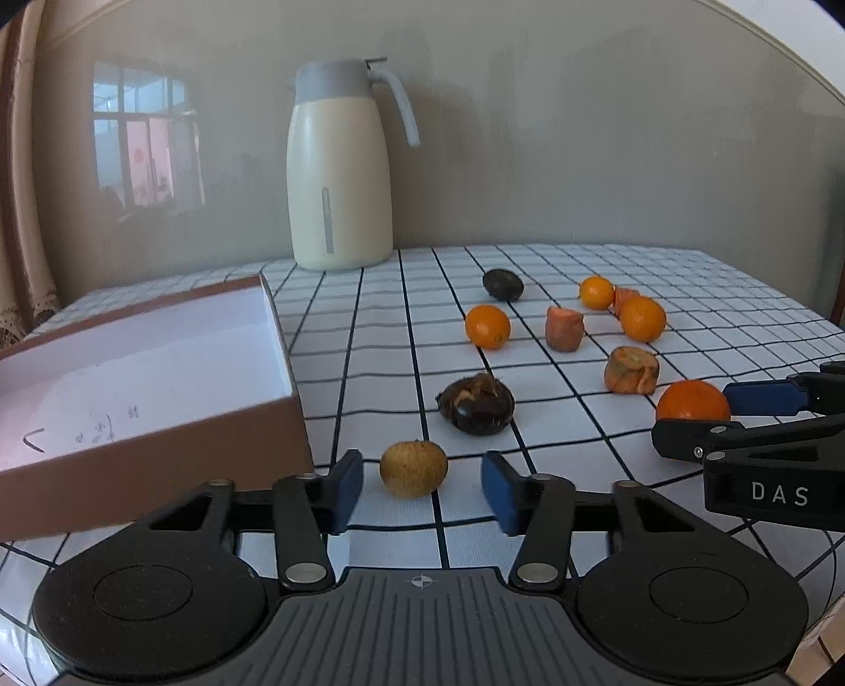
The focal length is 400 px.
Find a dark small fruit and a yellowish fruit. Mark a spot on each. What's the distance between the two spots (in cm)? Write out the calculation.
Dark small fruit: pixel (476, 403), depth ≈ 19.4 cm
Yellowish fruit: pixel (412, 467), depth ≈ 15.3 cm
Gap across the image ≈ 3.8 cm
Depth gap = 19.4 - 15.3 = 4.1 cm
Distance = sqrt(gap across the image^2 + depth gap^2) = sqrt(3.8^2 + 4.1^2) = 5.6 cm
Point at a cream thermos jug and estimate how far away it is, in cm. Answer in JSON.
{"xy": [338, 170], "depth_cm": 40.7}
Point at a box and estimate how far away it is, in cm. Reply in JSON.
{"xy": [127, 408], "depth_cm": 21.7}
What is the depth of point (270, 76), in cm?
42.6
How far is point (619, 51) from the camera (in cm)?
43.1
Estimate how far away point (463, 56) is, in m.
0.44
